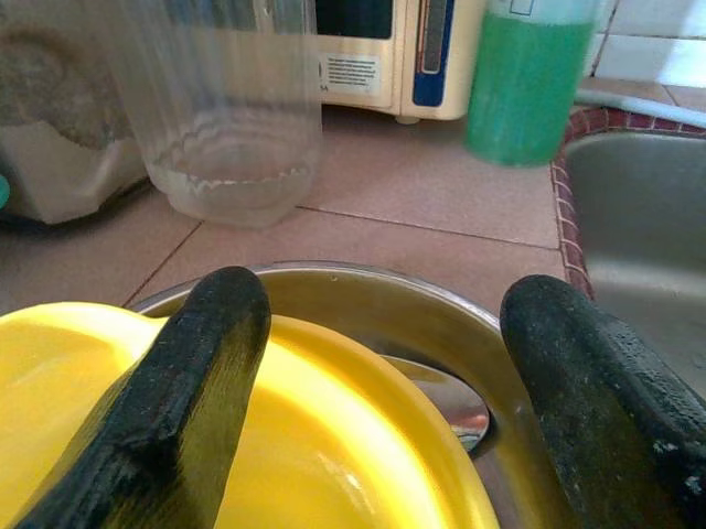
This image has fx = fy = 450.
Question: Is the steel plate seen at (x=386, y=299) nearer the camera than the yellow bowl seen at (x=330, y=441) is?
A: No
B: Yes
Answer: A

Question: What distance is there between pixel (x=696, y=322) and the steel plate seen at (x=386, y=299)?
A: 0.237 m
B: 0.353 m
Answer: B

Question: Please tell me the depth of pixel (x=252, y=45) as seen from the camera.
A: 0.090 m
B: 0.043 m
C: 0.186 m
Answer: C

